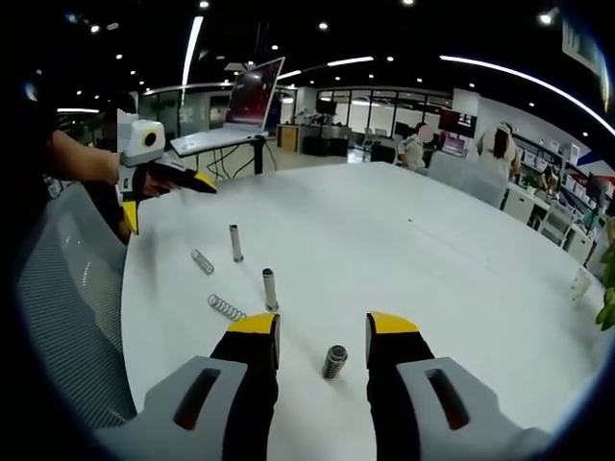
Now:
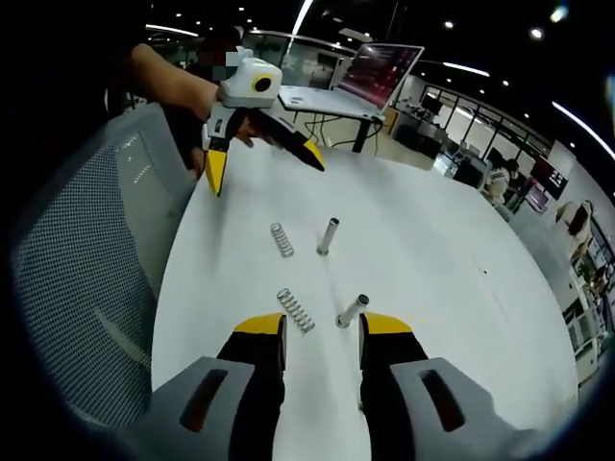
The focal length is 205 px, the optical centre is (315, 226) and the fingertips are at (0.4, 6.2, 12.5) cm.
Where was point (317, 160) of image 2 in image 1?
[208, 185]
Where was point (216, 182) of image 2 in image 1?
[134, 228]
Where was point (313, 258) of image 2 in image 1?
[232, 267]
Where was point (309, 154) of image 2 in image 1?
[201, 182]
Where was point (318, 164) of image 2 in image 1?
[210, 188]
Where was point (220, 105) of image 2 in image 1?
[124, 167]
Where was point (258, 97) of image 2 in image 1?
[150, 151]
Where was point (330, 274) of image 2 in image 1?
[249, 273]
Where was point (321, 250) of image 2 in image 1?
[236, 258]
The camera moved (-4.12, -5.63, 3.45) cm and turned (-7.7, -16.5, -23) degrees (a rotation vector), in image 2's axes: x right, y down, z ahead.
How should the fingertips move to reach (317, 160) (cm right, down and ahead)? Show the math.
Same point in image 1: (208, 185)
Lens distortion: too large to triangulate
Estimated depth ≈ 27.8 cm
Right of the camera ≈ 0.2 cm
Down from the camera ≈ -9.2 cm
From the fingertips = (right, down, depth) − fingertips = (0.2, -9.2, 27.8) − (0.4, 6.2, 12.5) = (-0.2, -15.4, 15.3) cm
Would the fingertips close on that exact spot? no
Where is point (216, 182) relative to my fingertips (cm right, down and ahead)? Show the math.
Same point in image 1: (134, 228)
Lens distortion: too large to triangulate
Estimated depth ≈ 18.1 cm
Right of the camera ≈ -9.7 cm
Down from the camera ≈ -4.3 cm
From the fingertips = (right, down, depth) − fingertips = (-9.7, -4.3, 18.1) − (0.4, 6.2, 12.5) = (-10.1, -10.5, 5.6) cm
Would the fingertips close on that exact spot? no
